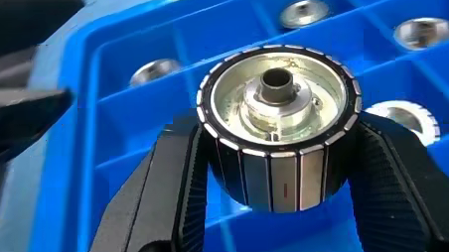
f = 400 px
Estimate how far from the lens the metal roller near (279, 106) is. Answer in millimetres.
I'd say 84 millimetres.

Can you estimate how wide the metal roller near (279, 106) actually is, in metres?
It's about 0.031 metres across.

